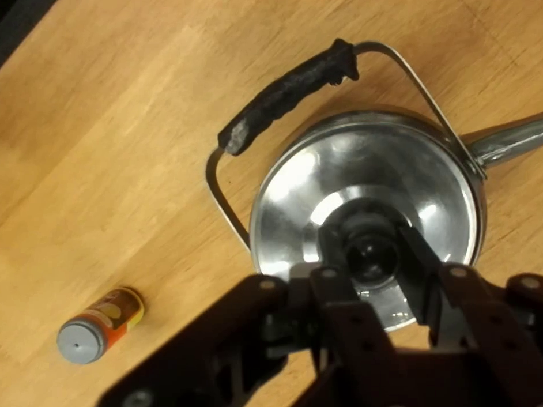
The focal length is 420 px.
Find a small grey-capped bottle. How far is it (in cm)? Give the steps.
Position in the image: (101, 328)
Opposite edges: (62, 354), (142, 298)
Size in pixels = √((142 − 62)² + (354 − 298)²) = 98 px
Physical size ≈ 5.7 cm
Depth = focal length × physical size ÷ size in pixels = 420 × 5.7 ÷ 98 = 24.4 cm
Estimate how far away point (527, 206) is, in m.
0.256
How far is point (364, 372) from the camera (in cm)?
7.8
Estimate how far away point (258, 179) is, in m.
0.266
